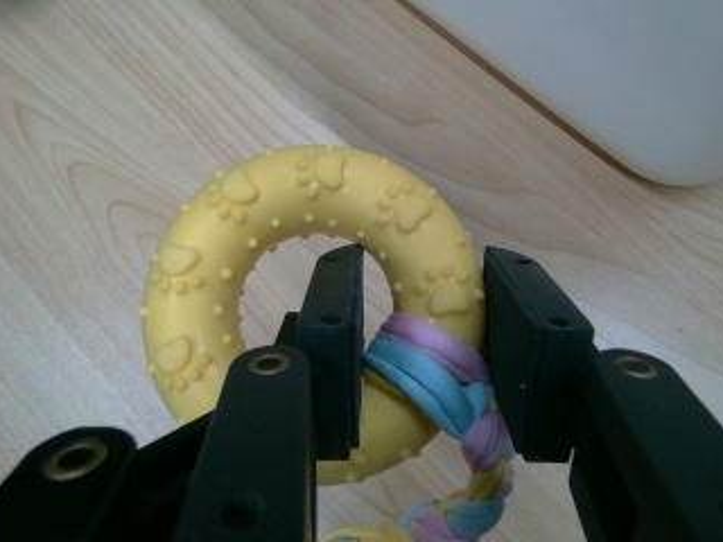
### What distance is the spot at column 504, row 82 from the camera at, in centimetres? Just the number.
22.5

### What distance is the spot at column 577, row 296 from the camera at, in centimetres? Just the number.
19.1

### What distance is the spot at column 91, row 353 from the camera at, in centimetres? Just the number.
19.6

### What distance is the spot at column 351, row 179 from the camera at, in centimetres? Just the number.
9.5

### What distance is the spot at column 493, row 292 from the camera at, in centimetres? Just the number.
9.1

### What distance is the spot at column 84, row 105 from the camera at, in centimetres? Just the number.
23.5

